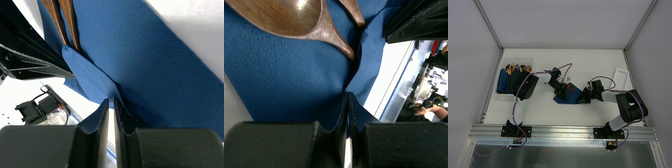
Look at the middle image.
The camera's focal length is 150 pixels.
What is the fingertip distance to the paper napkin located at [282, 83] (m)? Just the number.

0.078

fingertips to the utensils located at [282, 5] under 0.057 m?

no

